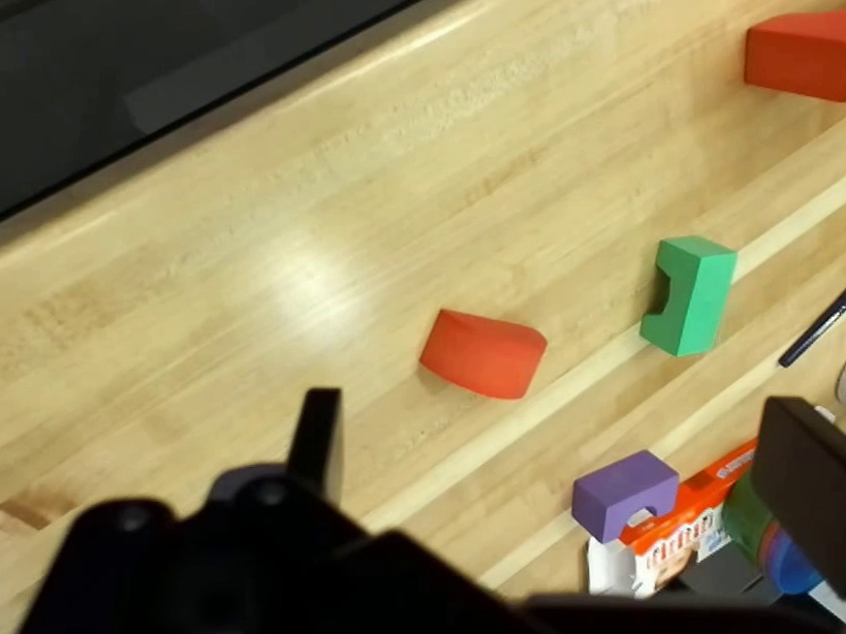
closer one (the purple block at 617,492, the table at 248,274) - The table
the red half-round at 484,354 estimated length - 0.068 m
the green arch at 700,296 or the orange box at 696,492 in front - The green arch
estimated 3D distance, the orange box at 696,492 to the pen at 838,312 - 0.205 m
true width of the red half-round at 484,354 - 0.046 m
